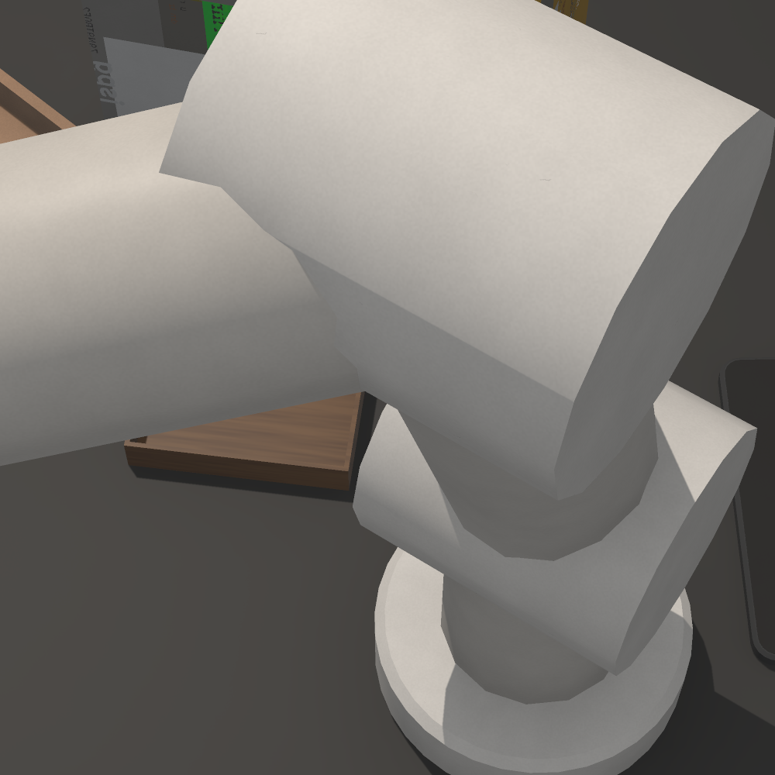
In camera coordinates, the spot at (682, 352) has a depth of 47.4 cm.
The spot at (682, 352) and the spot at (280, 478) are 39.2 cm apart.
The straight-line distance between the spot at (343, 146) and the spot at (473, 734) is 39.4 cm.
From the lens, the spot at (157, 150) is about 42.8 cm away.
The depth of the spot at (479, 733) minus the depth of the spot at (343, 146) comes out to 34.8 cm.
